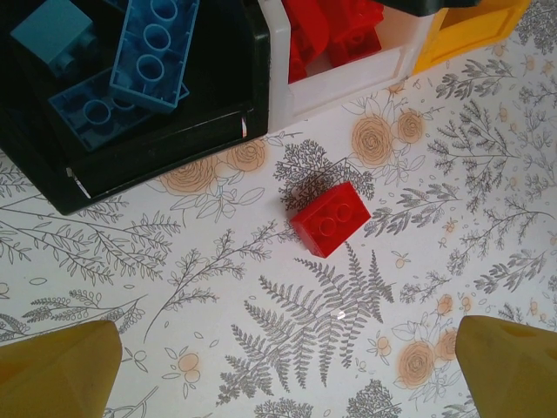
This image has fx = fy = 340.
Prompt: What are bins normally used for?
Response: Storing and sorting things

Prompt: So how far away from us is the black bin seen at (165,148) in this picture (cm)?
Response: 17.5

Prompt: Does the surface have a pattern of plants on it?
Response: Yes, it does.

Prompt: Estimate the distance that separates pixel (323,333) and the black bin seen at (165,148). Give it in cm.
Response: 17.6

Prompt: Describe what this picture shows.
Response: A red toy brick lies on a white surface printed with flowers and ferns, near a black bin of blue bricks, a white bin of red bricks and part of a yellow bin.

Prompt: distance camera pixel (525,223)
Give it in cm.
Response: 34.5

